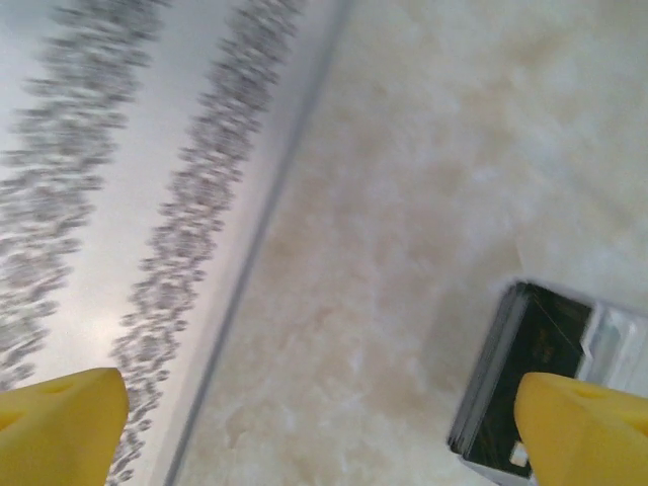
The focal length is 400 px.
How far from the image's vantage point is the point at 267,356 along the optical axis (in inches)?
15.89

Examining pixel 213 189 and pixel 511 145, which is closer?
pixel 511 145

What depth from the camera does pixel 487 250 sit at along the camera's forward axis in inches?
11.24

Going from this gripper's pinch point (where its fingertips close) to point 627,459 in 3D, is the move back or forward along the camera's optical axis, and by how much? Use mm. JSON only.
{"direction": "back", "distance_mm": 32}

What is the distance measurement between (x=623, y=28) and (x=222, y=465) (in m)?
0.500

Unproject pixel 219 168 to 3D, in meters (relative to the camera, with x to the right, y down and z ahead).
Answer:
(-0.106, -0.084, 0.431)

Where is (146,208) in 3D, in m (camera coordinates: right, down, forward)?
(-0.168, -0.038, 0.391)

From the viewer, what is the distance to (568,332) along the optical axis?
0.615 feet

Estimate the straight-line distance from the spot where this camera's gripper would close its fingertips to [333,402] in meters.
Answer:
0.265

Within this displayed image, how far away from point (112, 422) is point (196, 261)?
14.24 inches

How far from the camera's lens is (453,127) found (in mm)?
329

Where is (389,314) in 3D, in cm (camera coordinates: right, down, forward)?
(5.9, 5.5, 32.5)

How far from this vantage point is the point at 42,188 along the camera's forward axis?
12.95 inches

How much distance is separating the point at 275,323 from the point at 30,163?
0.256m

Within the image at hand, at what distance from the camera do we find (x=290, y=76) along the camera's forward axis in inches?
18.23

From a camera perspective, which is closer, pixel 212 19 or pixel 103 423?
pixel 103 423

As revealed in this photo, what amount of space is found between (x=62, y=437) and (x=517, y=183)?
0.295 meters

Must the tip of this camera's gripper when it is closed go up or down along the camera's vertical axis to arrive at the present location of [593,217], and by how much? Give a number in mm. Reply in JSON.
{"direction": "up", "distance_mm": 53}

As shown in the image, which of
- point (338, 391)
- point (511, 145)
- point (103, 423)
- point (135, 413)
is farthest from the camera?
point (135, 413)

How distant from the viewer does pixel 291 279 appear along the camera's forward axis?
16.08 inches

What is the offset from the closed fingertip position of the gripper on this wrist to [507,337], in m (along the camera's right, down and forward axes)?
(0.094, 0.011, 0.103)

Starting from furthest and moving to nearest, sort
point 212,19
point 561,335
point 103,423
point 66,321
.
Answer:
point 212,19 → point 66,321 → point 561,335 → point 103,423

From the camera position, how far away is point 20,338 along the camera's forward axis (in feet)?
1.129

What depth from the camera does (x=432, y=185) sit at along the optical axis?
1.076ft

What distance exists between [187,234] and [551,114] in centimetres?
34.7

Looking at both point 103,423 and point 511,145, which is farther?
point 511,145

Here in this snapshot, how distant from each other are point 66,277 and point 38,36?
7.79 inches
